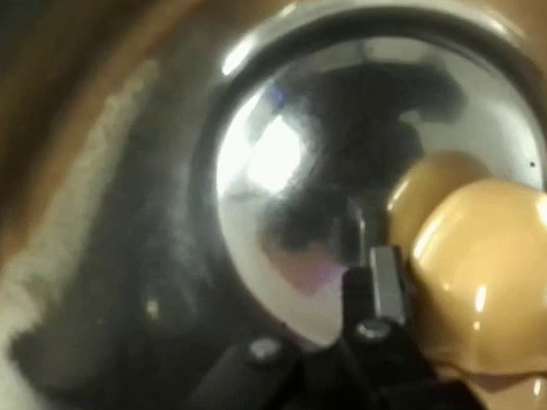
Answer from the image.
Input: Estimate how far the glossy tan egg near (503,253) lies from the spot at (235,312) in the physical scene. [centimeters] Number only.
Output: 7.8
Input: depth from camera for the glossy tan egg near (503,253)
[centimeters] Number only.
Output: 14.7
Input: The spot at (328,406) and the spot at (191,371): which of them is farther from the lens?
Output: spot at (191,371)
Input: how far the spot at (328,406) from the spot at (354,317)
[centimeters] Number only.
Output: 2.7
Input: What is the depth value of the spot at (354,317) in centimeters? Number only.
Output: 13.9
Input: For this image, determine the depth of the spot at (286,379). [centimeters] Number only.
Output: 11.1
